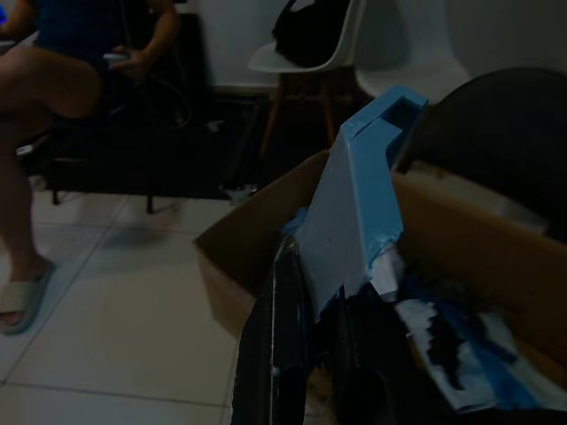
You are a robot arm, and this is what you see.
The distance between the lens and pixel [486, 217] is 19.4 inches.
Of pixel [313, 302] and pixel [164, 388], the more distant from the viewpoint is pixel [164, 388].
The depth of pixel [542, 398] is 16.0 inches.
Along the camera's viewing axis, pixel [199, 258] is 17.6 inches out.
